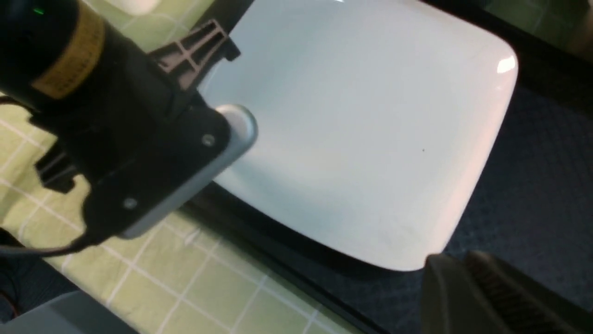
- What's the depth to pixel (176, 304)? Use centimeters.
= 33.7
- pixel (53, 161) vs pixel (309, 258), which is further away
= pixel (309, 258)
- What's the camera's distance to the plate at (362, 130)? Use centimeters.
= 37.2
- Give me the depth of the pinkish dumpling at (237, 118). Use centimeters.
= no pinkish dumpling in view
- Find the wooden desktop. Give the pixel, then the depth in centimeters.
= no wooden desktop in this image
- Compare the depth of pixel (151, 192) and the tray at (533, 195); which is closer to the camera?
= pixel (151, 192)
